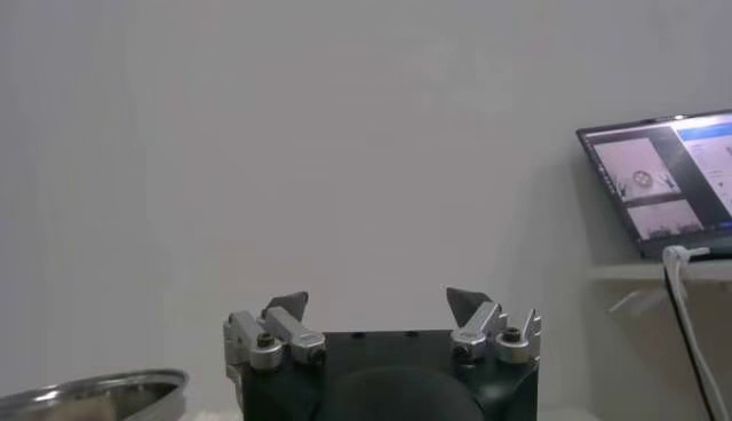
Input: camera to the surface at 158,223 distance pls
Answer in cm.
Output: It's roughly 64.0 centimetres from the lens.
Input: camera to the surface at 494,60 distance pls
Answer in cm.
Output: It's roughly 69.6 centimetres from the lens.
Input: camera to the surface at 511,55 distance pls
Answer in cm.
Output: It's roughly 69.9 centimetres from the lens.
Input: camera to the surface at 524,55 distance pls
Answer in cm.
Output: It's roughly 70.0 centimetres from the lens.
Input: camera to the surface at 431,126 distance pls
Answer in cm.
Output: It's roughly 67.5 centimetres from the lens.
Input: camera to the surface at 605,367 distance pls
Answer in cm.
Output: It's roughly 62.9 centimetres from the lens.
